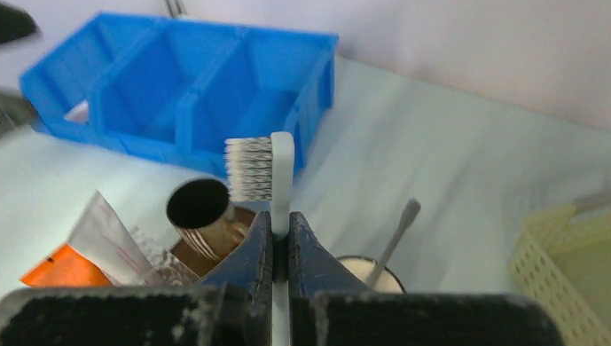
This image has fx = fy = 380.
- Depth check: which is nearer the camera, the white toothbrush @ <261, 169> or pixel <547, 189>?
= white toothbrush @ <261, 169>
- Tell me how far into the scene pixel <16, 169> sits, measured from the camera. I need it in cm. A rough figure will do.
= 59
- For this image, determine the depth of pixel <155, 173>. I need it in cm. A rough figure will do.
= 56
